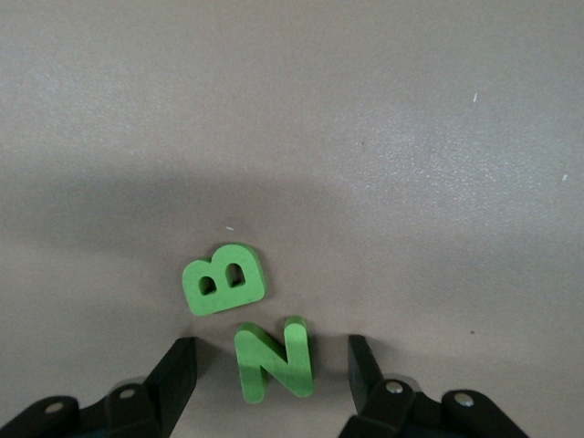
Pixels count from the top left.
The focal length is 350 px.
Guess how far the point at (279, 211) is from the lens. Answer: 0.145 meters, roughly.
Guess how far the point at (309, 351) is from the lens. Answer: 0.146 meters, roughly.
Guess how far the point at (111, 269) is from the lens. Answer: 0.148 meters, roughly.
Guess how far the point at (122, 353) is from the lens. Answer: 0.151 meters, roughly.
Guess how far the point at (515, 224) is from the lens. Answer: 0.145 meters, roughly.
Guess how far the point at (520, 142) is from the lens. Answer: 0.141 meters, roughly.
